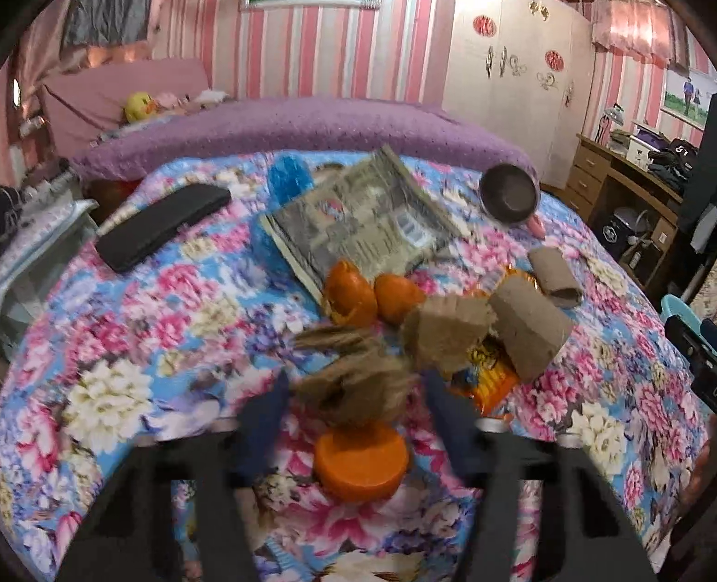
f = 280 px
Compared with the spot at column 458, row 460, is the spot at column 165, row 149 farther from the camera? Yes.
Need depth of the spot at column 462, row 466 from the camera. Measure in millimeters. Around 62 mm.
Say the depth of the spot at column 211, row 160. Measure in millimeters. Depth: 387 mm.
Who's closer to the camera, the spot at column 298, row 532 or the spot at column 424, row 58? The spot at column 298, row 532 sits closer.
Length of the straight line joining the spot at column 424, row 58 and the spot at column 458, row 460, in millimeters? Estimated: 3132 mm.
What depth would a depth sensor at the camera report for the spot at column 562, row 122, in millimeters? 1840 mm, roughly.
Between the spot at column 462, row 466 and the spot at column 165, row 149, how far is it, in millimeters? About 1194 mm.
